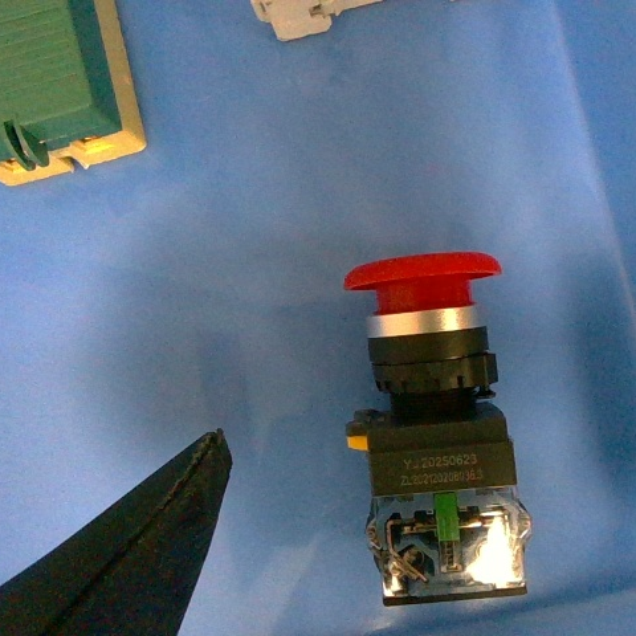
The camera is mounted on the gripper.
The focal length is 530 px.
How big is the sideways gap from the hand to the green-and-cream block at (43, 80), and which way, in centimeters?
It's 9.1 cm to the left.
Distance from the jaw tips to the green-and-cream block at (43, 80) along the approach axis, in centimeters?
6.0 cm along the approach axis.
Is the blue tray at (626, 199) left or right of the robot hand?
Confirmed: right.
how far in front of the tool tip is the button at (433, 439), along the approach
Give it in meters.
Roughly 0.008 m.
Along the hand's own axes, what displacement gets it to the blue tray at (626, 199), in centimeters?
It's 5.4 cm to the right, 2.9 cm up and 5.8 cm forward in the gripper's frame.
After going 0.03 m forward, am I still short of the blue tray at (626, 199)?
Yes.
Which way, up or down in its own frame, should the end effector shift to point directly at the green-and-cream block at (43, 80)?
Shift up.
